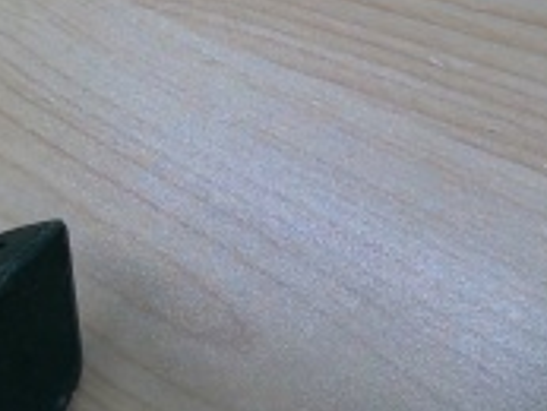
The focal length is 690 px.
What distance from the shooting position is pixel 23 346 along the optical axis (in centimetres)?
7.8

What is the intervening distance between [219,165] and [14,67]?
44mm

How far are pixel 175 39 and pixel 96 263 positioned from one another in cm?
4.7

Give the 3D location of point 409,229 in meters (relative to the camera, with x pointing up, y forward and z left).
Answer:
(-0.004, 0.110, -0.022)

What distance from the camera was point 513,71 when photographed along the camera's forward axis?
124mm

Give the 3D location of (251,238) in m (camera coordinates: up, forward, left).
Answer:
(-0.005, 0.110, 0.003)

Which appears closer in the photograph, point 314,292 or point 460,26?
point 314,292

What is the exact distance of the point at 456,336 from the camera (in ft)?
0.330

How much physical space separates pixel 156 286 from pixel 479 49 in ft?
0.239

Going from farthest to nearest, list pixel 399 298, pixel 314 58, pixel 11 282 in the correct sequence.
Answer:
pixel 314 58, pixel 399 298, pixel 11 282

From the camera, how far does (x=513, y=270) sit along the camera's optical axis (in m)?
0.106

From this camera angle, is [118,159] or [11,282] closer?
[11,282]

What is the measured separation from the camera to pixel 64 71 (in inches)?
5.02

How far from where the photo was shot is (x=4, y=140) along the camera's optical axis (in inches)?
4.74

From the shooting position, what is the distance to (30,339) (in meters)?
0.079

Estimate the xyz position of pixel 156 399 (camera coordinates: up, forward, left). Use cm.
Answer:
(-2.8, 9.8, 1.7)

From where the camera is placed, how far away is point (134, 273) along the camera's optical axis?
0.107 meters

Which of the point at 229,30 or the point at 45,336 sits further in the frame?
the point at 229,30

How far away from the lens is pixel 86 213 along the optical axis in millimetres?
113

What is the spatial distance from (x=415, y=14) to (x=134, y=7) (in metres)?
0.054

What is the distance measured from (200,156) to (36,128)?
3.0 centimetres

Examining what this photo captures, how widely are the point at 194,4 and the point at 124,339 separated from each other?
6.7 cm

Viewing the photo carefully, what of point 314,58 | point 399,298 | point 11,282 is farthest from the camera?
point 314,58
